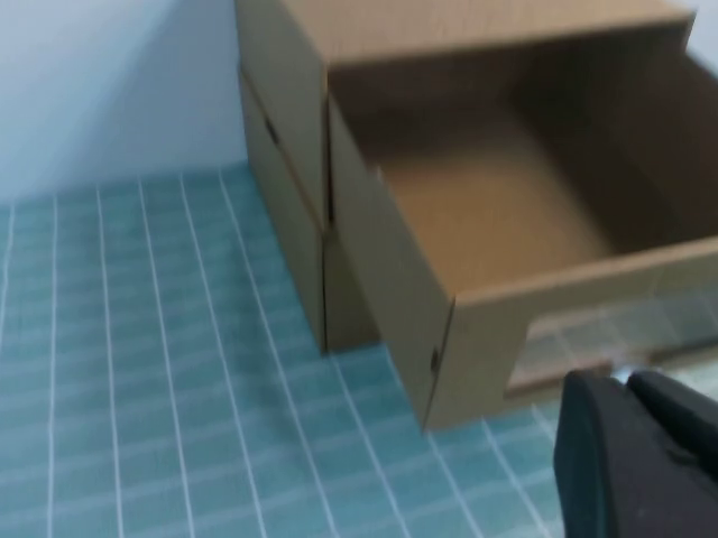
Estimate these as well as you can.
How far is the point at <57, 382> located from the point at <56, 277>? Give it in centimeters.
About 13.5 centimeters apart.
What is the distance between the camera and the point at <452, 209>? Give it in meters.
0.514 meters or so.
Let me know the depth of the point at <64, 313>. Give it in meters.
It's roughly 0.614 meters from the lens.
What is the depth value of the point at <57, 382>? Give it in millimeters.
555 millimeters or so.
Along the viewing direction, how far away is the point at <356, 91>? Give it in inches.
Approximately 22.9 inches.
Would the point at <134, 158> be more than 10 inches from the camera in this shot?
yes
